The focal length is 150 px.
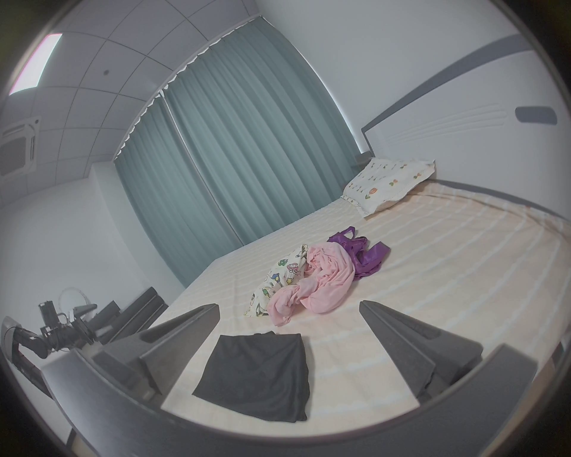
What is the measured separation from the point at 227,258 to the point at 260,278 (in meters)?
0.858

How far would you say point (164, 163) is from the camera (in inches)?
67.11

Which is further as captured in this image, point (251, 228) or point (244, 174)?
point (251, 228)

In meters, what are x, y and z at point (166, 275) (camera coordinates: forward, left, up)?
(2.196, 2.041, -0.805)

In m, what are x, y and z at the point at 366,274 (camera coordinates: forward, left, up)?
(0.405, -0.236, -0.130)

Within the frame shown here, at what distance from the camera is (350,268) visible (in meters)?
0.403

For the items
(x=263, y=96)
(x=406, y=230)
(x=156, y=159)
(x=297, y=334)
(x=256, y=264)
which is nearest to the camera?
(x=297, y=334)

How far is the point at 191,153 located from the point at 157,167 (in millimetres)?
674

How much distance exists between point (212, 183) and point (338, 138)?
1.526 metres

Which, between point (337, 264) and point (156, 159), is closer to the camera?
point (337, 264)

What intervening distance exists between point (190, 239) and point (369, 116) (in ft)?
8.287

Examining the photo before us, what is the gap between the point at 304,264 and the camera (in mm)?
562

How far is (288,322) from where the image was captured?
0.402 metres

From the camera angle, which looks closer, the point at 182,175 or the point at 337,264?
the point at 337,264

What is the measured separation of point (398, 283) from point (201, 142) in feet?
7.047

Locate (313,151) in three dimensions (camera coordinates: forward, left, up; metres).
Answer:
(1.507, -0.305, 0.810)

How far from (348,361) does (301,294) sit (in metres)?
0.199

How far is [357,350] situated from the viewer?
0.238 metres

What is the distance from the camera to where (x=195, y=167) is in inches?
66.33

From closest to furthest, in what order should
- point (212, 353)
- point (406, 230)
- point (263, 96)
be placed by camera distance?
point (212, 353) → point (406, 230) → point (263, 96)

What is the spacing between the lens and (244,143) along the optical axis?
5.059 ft

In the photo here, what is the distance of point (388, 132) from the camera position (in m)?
0.764

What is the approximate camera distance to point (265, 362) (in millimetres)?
285
